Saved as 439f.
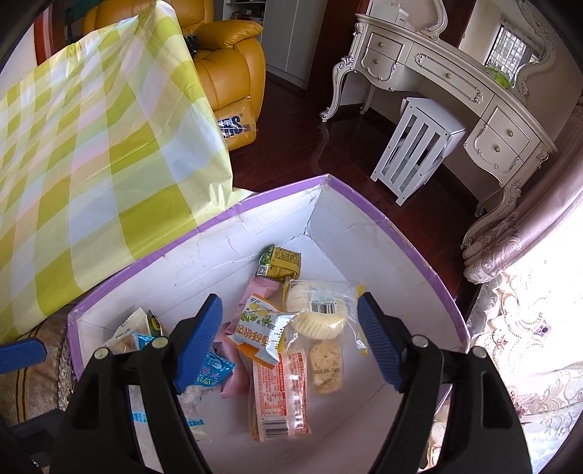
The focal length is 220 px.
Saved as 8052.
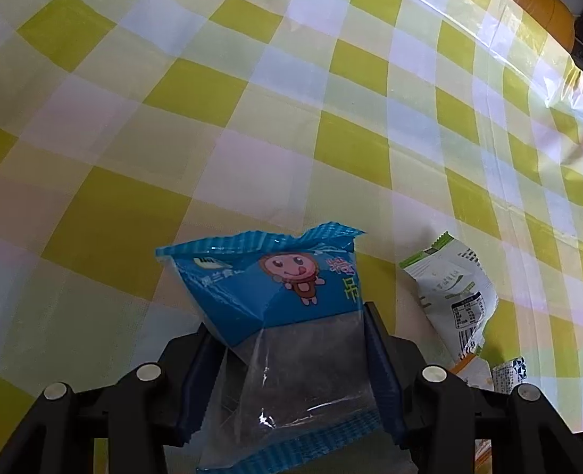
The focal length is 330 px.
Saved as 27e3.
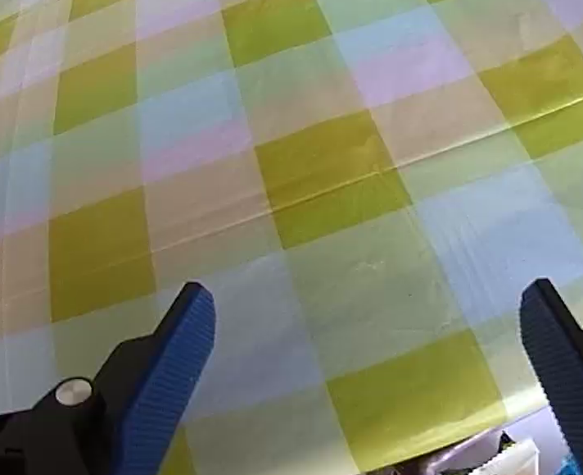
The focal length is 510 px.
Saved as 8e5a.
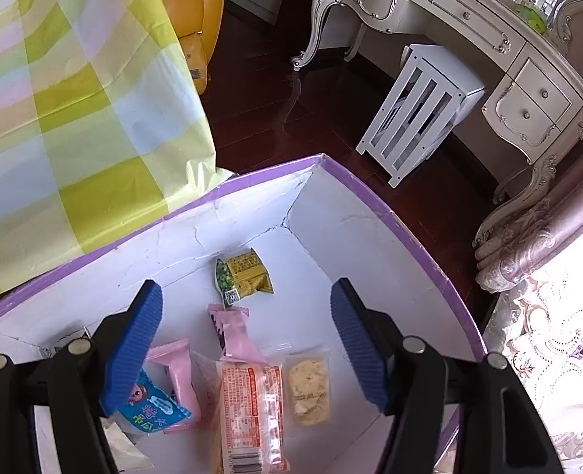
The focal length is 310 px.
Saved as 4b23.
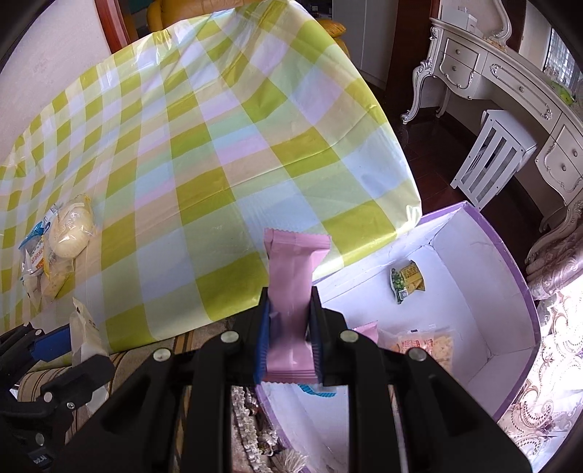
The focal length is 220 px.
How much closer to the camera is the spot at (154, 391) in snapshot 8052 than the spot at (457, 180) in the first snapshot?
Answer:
44.2 in
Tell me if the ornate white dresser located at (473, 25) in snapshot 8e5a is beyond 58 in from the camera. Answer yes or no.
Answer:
no
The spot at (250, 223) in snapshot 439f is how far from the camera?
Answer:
around 8.6 in
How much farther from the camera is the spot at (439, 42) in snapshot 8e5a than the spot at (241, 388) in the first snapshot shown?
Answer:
34.4 in
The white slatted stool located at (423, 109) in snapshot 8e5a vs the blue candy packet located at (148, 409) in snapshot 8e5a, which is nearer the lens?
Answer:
the blue candy packet
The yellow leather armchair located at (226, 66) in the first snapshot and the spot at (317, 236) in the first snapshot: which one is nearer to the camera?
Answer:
the spot at (317, 236) in the first snapshot
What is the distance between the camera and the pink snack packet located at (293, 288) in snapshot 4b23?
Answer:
around 4.2 in
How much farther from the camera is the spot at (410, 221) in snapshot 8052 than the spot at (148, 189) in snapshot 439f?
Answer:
1.7 in
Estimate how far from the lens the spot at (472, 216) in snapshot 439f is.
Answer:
around 45.4 in
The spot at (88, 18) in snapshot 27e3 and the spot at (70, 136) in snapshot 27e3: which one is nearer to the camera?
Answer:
the spot at (70, 136) in snapshot 27e3
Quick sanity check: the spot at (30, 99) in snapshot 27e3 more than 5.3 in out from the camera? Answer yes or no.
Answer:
yes
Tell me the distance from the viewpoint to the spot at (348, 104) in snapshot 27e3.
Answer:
around 9.1 in
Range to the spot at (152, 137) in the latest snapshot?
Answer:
around 10.8 in
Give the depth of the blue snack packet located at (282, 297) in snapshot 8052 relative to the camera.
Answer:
around 3.7 in
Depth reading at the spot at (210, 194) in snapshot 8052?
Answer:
around 6.3 in
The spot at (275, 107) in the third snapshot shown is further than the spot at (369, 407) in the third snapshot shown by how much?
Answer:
around 2.7 in
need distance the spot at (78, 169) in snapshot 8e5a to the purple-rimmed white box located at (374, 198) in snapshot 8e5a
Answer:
around 8.7 in
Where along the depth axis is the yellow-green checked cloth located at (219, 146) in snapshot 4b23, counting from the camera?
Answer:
around 9.6 in
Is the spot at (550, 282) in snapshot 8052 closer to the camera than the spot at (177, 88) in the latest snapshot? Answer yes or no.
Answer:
yes
